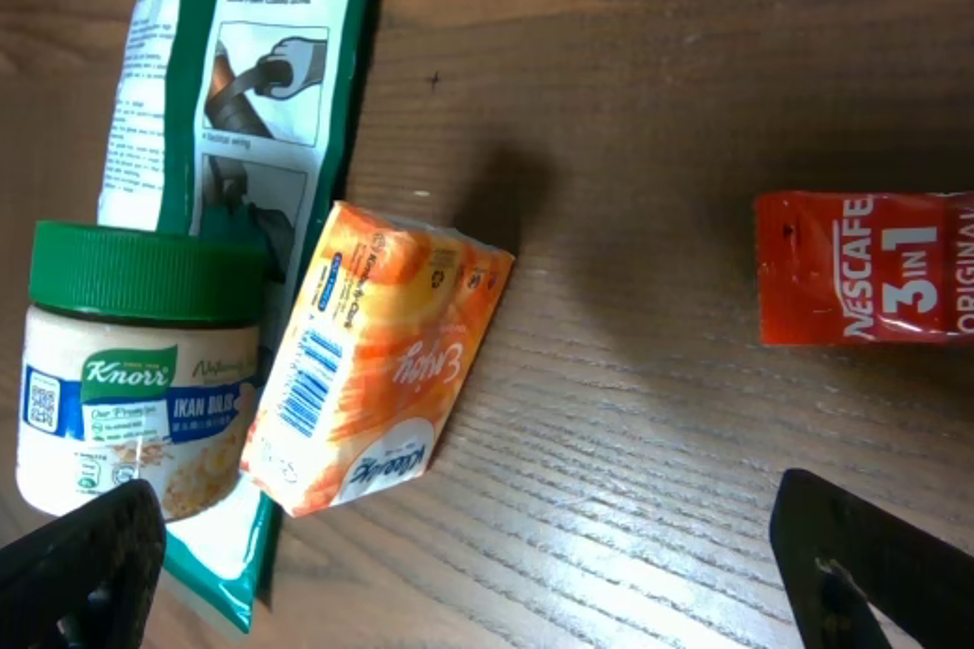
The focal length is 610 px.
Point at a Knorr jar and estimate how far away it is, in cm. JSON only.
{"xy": [139, 360], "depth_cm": 16.5}
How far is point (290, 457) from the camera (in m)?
0.15
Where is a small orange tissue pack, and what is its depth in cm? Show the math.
Position in the image: (406, 281)
Edge pixels: (305, 514), (427, 226)
Span in pixels = sqrt((427 - 305)**2 + (514 - 226)**2) = 313 px
Real span ~ 7.5 cm
Depth = focal length * real span / span in pixels = 610 * 7.5 / 313 = 14.6 cm
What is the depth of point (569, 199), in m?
0.16
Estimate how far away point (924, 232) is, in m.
0.11
